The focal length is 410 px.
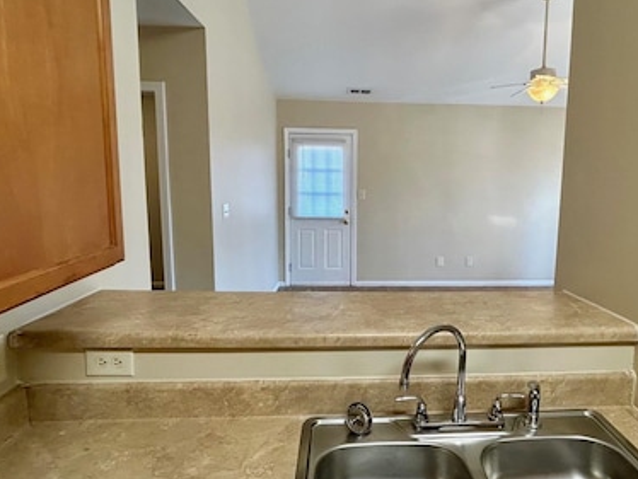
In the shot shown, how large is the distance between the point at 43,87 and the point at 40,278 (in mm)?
327

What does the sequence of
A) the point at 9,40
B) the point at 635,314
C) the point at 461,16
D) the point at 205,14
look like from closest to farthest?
the point at 9,40 → the point at 635,314 → the point at 205,14 → the point at 461,16

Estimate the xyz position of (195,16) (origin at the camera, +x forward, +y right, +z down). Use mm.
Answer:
(2347, -653, -1238)

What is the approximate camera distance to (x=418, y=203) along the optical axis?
5.39 metres

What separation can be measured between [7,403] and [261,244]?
11.4ft

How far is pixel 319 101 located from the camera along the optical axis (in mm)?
5282

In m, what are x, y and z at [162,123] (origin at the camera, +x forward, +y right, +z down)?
(2.63, -0.91, -0.71)

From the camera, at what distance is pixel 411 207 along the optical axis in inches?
212

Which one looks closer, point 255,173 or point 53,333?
point 53,333

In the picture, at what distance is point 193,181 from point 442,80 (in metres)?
3.22

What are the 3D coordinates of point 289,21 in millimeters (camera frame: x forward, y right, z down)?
(3695, -228, -1964)

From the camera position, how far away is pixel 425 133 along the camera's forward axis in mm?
5215

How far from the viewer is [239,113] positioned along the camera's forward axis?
137 inches

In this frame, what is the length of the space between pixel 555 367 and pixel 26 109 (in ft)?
4.09

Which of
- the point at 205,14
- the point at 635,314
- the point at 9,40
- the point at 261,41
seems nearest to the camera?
the point at 9,40

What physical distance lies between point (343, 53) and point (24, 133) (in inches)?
152

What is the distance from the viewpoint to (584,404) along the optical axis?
100cm

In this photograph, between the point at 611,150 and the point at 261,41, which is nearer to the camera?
the point at 611,150

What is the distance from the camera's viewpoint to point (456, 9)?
3318mm

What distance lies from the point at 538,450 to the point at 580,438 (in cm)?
10

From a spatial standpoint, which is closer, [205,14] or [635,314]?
[635,314]

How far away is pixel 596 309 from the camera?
1090 mm

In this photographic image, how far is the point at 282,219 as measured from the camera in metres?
5.57
